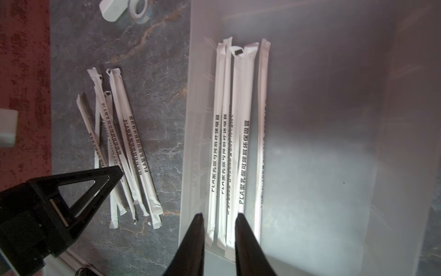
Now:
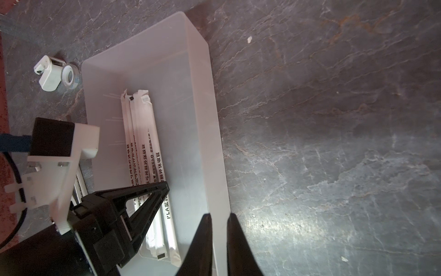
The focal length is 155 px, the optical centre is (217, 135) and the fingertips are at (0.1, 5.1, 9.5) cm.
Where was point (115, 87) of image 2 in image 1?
[215, 32]
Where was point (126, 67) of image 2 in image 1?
[235, 5]
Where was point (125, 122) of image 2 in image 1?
[219, 83]
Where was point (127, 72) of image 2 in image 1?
[231, 12]
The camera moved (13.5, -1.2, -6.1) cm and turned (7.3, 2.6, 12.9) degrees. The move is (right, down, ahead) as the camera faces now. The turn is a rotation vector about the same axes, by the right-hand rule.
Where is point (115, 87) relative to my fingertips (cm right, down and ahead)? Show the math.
Match in image 1: (215, 32)
Lens distortion: small
Without the rotation = (215, 32) rotated by (-7.3, -2.6, -12.9) degrees = (189, 61)
Disparity in x = 189 - 115 = 74 px
Pixels from centre = 189 - 217 = -28 px
Depth = (focal length × move right - pixels from centre × move ahead) / disparity = (155 × 13.5 - (-28) × (-6.1)) / 74 = (2092.5 - 170.8) / 74 = 1921.7 / 74 = 26.0 cm
Right of the camera ≈ -17.2 cm
Down from the camera ≈ -7.5 cm
Offset = (right, down, depth) - fingertips = (-17.2, -7.5, 26.0) - (0.1, 5.1, 9.5) = (-17.3, -12.6, 16.5) cm
Between the fingers? no
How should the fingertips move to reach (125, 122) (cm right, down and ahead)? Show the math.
Match in image 1: (219, 83)
Lens distortion: small
Without the rotation = (219, 83) rotated by (-7.3, -2.6, -12.9) degrees = (203, 106)
Disparity in x = 203 - 125 = 78 px
Pixels from centre = 203 - 217 = -14 px
Depth = (focal length × move right - pixels from centre × move ahead) / disparity = (155 × 13.5 - (-14) × (-6.1)) / 78 = (2092.5 - 85.4) / 78 = 2007.1 / 78 = 25.7 cm
Right of the camera = (x - centre x) × depth / focal length = (125 - 217) × 25.7 / 155 = -15.3 cm
Down from the camera = (y - centre y) × depth / focal length = (122 - 135) × 25.7 / 155 = -2.2 cm
Offset = (right, down, depth) - fingertips = (-15.3, -2.2, 25.7) - (0.1, 5.1, 9.5) = (-15.4, -7.3, 16.2) cm
Between the fingers? no
